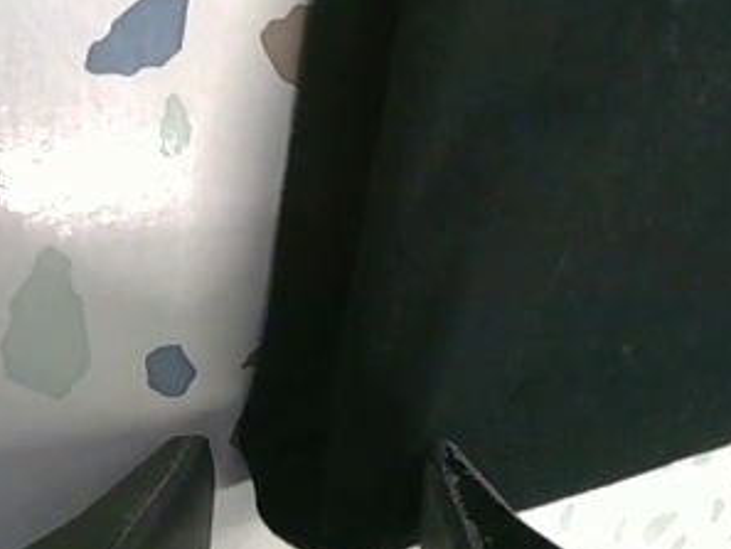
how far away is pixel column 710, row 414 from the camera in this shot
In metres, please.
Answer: Approximately 0.238 metres.
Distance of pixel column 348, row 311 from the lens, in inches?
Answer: Approximately 6.1 inches.
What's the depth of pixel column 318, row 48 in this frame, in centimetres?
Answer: Approximately 14.1 centimetres.
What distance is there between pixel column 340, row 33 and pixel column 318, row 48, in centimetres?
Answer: Approximately 0.4 centimetres.
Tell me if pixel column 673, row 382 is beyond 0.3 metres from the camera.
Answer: No.
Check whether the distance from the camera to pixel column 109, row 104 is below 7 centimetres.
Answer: No.
